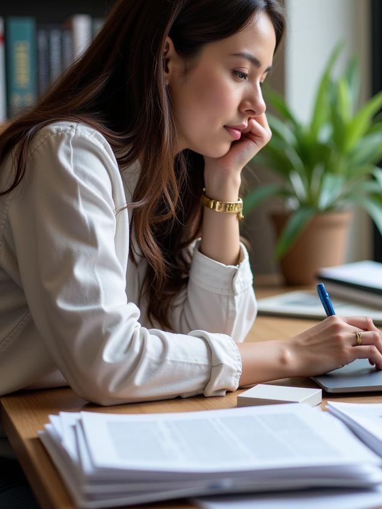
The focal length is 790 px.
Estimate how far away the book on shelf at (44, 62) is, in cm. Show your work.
Edge pixels: (42, 26), (43, 94)
Real size ≈ 19.9 cm
Size in pixels = √((43 - 42)² + (94 - 26)²) = 68 px
Depth = focal length × real size / size in pixels = 790 × 19.9 / 68 = 231.2 cm
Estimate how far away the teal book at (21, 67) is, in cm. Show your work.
Edge pixels: (18, 16), (20, 113)
Real size ≈ 28.1 cm
Size in pixels = √((20 - 18)² + (113 - 16)²) = 97 px
Depth = focal length × real size / size in pixels = 790 × 28.1 / 97 = 228.9 cm
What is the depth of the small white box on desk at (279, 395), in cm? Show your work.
Edge pixels: (237, 396), (322, 395)
Real size ≈ 10.1 cm
Size in pixels = √((322 - 237)² + (396 - 395)²) = 85 px
Depth = focal length × real size / size in pixels = 790 × 10.1 / 85 = 93.9 cm
